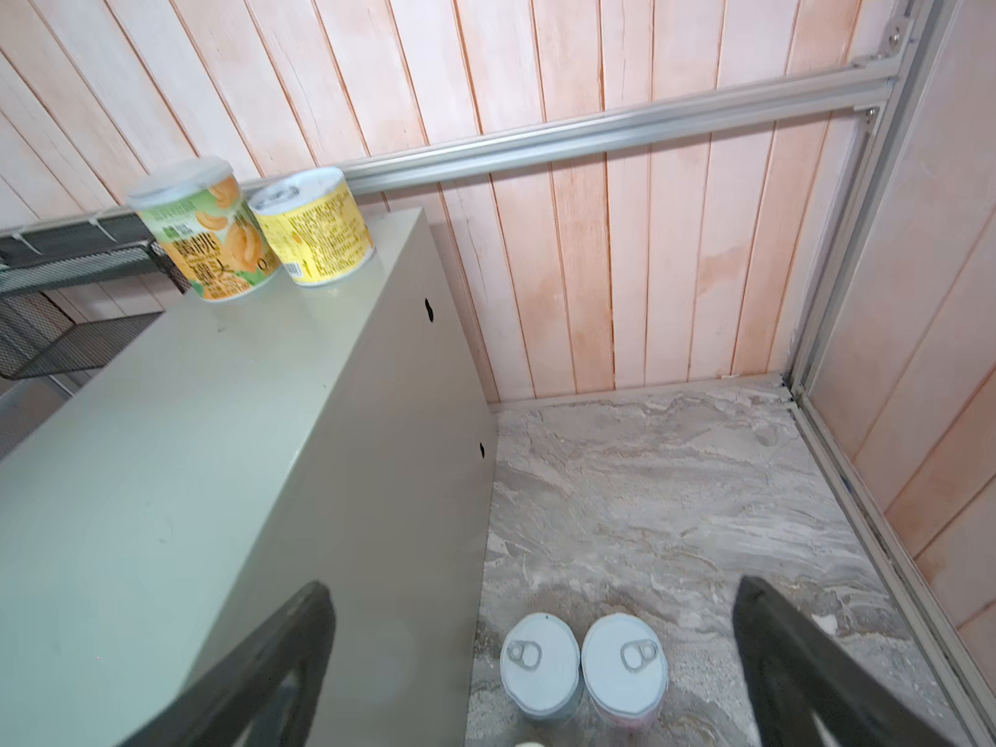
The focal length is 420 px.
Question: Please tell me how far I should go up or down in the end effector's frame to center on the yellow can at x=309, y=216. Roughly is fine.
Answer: Move 4 cm up.

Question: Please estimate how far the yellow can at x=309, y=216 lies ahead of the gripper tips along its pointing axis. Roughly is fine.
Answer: Close to 27 cm.

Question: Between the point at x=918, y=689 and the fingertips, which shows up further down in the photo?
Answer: In the photo, the point at x=918, y=689 appears further down.

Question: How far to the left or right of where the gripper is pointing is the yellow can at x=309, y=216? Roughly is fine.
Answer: 16 cm to the left, approximately.

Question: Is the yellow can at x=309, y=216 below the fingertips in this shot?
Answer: No.

